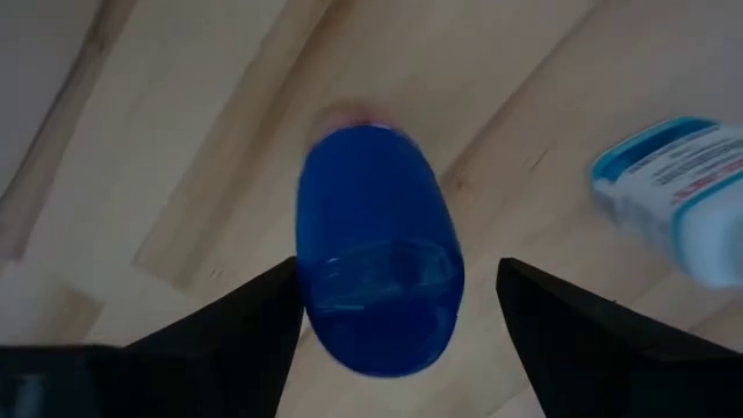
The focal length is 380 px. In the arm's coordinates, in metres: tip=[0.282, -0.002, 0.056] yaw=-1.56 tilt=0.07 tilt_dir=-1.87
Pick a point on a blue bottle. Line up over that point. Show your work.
Blue bottle: pixel (380, 265)
Where the gripper would land: (408, 278)
Offset right in the image: about -0.010 m
Offset up in the image: about 0.014 m
Image right, in the arm's axes = (cos(yaw), sin(yaw)) = (cos(-1.56), sin(-1.56)) = (0.011, -1.000)
Image up, in the arm's axes = (-sin(yaw), cos(yaw)) = (1.000, 0.011)
Move = offset right * image right + offset up * image up = -0.010 * (0.011, -1.000) + 0.014 * (1.000, 0.011) = (0.014, 0.010) m
Target = tip + move = (0.282, -0.002) + (0.014, 0.010) = (0.296, 0.008) m
Length of the move = sqrt(0.014^2 + 0.010^2) = 0.017 m
Lined up before the move (within 0.02 m)? 0.017 < 0.02, so yes
